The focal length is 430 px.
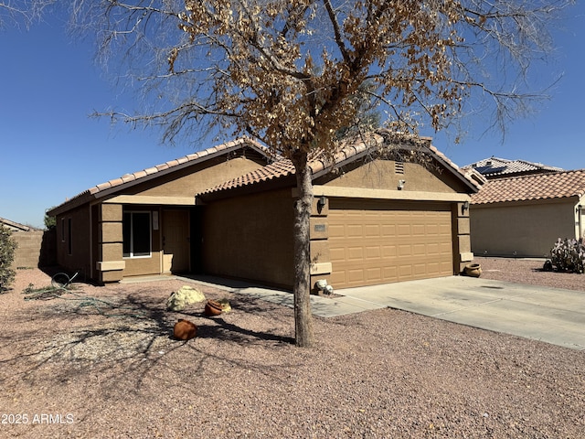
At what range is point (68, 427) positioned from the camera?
11.7ft

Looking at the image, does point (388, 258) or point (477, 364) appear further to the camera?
point (388, 258)

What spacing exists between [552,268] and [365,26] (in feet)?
41.9

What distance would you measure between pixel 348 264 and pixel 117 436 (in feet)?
26.2

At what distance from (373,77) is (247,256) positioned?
7.38m

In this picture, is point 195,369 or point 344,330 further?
point 344,330

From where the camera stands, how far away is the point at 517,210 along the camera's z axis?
20.2 m

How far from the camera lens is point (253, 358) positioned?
5316 mm

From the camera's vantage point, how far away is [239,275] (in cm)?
1262

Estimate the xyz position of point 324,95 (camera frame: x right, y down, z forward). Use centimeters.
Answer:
(42, -166, 578)

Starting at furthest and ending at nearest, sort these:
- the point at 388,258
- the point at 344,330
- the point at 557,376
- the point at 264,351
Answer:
the point at 388,258 > the point at 344,330 > the point at 264,351 > the point at 557,376

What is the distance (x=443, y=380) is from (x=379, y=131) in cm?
441

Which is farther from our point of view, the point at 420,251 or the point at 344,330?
the point at 420,251

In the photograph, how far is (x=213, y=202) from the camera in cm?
1382

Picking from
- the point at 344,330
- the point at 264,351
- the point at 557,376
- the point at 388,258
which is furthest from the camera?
the point at 388,258

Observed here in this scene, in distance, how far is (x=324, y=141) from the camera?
18.9 feet

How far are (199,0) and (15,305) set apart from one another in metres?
7.31

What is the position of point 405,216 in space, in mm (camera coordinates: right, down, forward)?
(3200, -91, 12242)

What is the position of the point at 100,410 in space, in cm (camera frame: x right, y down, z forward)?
(-172, 170, 386)

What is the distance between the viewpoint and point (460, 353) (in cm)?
555

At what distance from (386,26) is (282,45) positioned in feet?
5.74

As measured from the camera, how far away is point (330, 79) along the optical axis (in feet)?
18.6

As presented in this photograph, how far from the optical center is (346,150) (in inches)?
396
